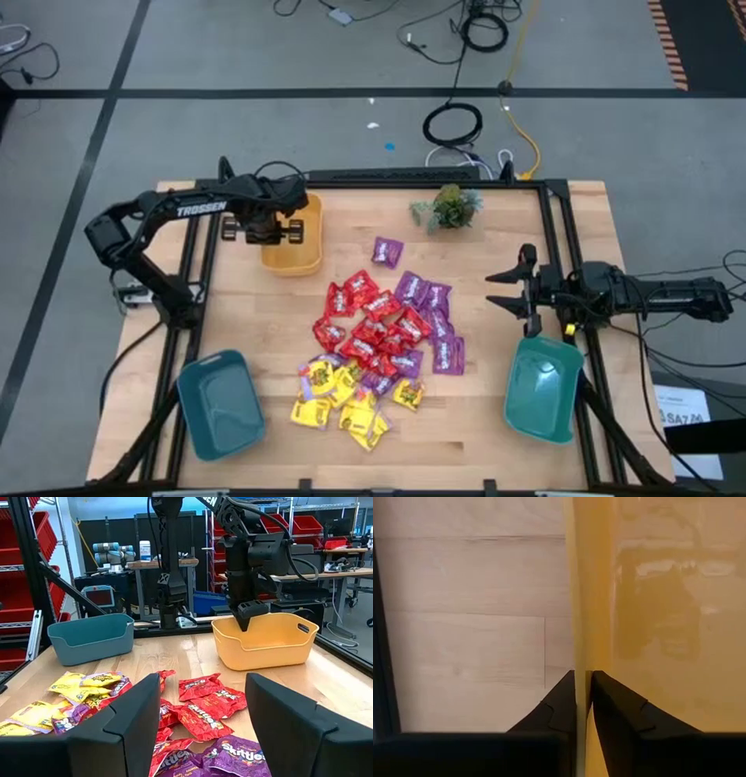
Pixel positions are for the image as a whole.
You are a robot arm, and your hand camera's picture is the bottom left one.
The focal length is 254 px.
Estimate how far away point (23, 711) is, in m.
0.394
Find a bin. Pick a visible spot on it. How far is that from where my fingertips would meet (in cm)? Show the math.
Where the fingertips would meet: at (204, 681), depth ≈ 10.9 cm
Bin: at (264, 641), depth ≈ 61.2 cm
Ahead = object depth - fingertip depth = 61.2 - 10.9 = 50.3 cm
Right of the fingertips ≈ 19.3 cm
Down from the fingertips ≈ -1.1 cm
Distance = √(ahead² + right² + down²) = √(50.3² + 19.3² + (-1.1)²) = 53.9 cm
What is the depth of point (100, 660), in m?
0.611
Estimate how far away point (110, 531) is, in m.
2.971
